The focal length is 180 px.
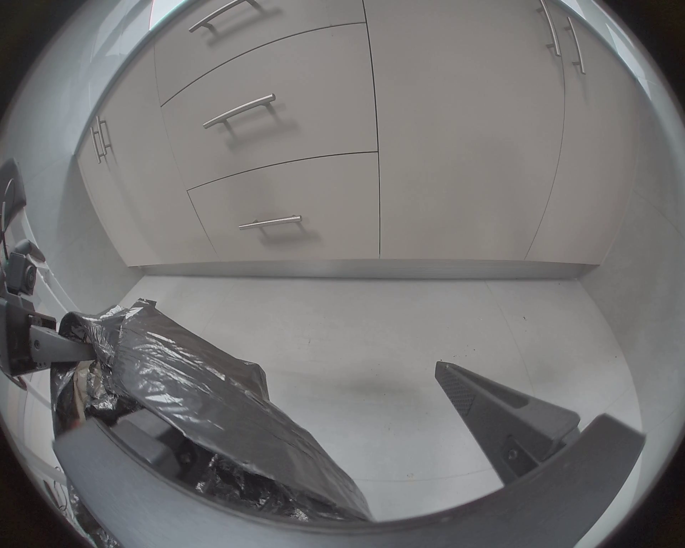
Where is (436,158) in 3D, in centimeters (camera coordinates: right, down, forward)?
(15.3, -18.6, 25.0)

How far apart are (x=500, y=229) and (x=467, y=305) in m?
0.198

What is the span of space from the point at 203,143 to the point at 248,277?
42.0 cm

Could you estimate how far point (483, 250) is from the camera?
1.101 feet

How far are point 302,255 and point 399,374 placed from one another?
0.323m

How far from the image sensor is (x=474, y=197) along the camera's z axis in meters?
0.274

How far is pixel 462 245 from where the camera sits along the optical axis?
0.340m

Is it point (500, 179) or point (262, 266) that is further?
point (262, 266)

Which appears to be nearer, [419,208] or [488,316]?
[419,208]

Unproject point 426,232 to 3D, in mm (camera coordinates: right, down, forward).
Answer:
(165, -81, 337)

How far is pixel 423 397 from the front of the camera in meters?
0.265

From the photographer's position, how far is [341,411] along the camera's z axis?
0.874 ft

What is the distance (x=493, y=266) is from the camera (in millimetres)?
394

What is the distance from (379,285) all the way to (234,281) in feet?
1.561

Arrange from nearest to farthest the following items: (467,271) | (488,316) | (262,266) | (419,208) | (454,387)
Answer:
1. (454,387)
2. (419,208)
3. (488,316)
4. (467,271)
5. (262,266)

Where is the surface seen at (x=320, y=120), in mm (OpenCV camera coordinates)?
(-34, -245, 241)

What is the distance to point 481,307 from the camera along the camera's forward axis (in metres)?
0.386

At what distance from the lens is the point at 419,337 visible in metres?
0.358

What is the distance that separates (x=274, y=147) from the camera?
0.908ft

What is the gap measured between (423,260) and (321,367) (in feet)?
1.064

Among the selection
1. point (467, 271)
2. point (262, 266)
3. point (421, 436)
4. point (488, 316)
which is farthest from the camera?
point (262, 266)

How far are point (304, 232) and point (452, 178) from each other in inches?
11.82

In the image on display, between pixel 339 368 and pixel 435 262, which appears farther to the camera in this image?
pixel 435 262
